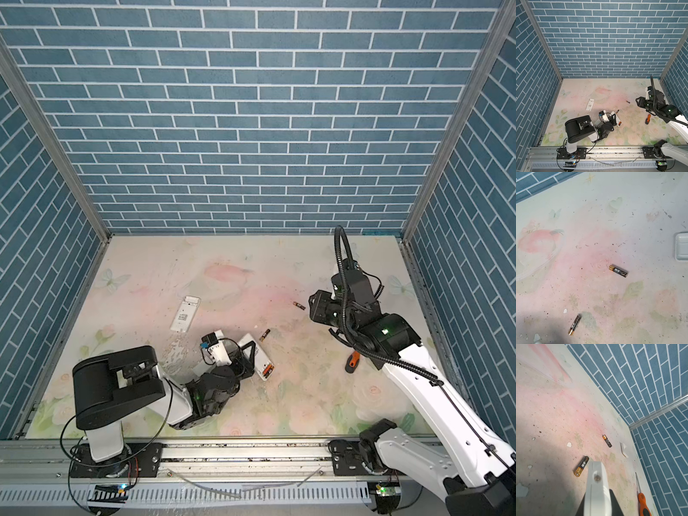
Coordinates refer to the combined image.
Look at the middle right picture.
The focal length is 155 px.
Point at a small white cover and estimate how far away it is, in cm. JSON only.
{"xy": [687, 246], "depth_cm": 30.6}
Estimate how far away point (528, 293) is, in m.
0.450
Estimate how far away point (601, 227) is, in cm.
40.8
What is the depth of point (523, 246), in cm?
51.9
